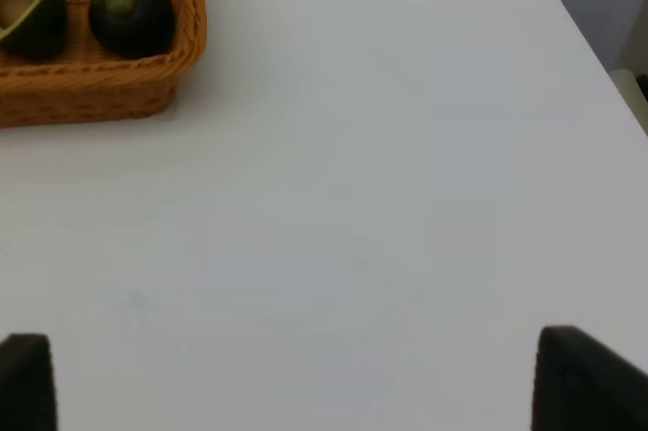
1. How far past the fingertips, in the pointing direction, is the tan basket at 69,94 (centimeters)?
roughly 39.2 cm
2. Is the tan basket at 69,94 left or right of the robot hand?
left
